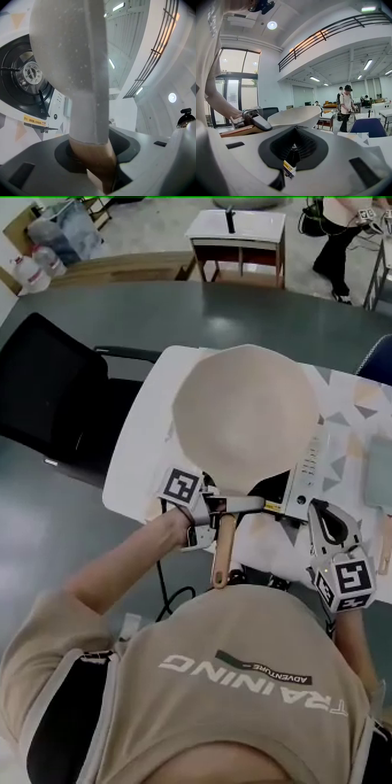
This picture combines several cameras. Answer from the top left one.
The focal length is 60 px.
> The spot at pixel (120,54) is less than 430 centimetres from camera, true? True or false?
True
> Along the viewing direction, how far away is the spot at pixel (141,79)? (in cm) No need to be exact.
257 centimetres
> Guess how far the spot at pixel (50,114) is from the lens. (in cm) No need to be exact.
18 centimetres
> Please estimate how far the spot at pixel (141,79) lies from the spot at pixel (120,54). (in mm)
1725 millimetres
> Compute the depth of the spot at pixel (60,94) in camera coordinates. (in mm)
270 millimetres
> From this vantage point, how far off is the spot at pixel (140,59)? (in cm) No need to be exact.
144 centimetres
